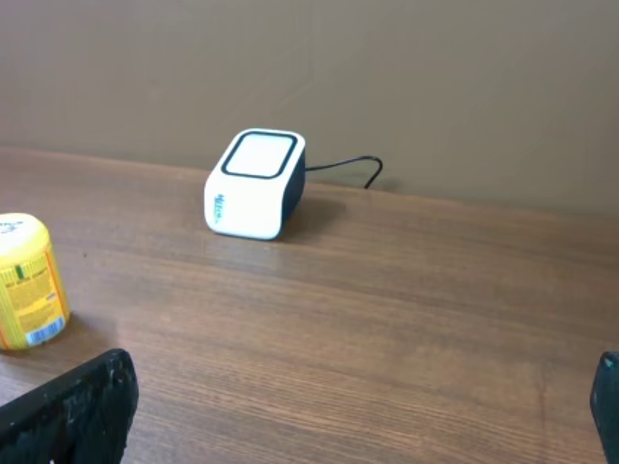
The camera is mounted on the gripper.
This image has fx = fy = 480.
1. Am I to the right of the white barcode scanner, meaning I should slide left?
Yep.
2. Am I to the right of the small yellow can, meaning I should slide left?
Yep.
3. How far must the end effector move forward until its tips are level with the small yellow can? A rough figure will do. Don't use digits.
Twenty-one centimetres.
4. How far ahead of the fingertips is the white barcode scanner, measured along the gripper's pointing direction? A rough figure will do. Don't use digits.
Thirty-nine centimetres.
